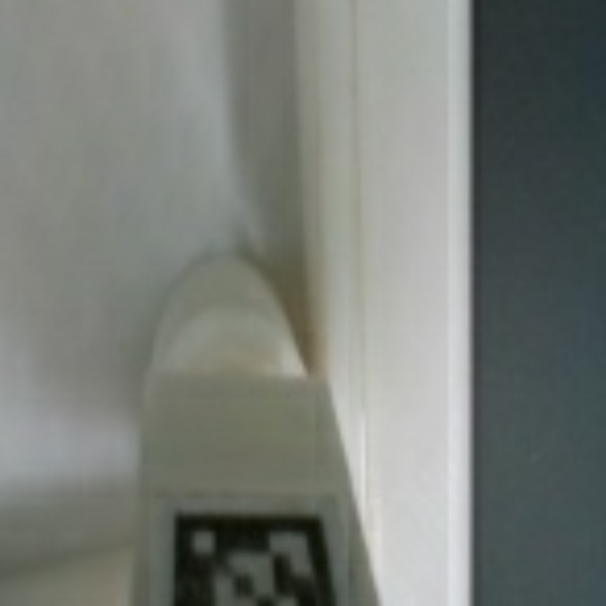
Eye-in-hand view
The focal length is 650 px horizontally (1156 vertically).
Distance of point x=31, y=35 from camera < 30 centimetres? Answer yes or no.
Yes.
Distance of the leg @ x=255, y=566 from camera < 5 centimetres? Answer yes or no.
No.
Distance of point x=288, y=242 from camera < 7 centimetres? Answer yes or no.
No.
